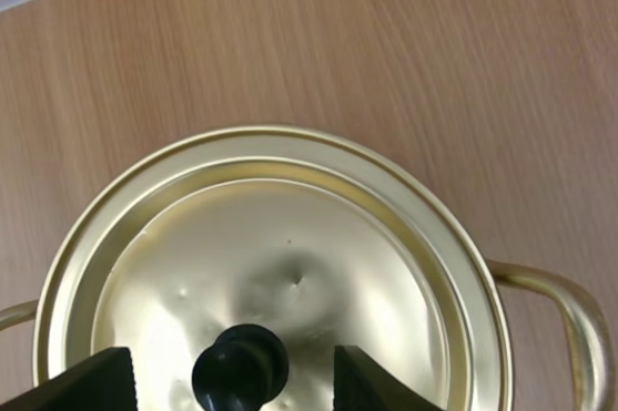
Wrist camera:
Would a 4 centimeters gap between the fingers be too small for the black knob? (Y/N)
N.
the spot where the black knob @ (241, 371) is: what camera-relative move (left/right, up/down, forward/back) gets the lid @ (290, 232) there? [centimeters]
Left by 1.5 centimeters; down by 4.1 centimeters; back by 2.8 centimeters.
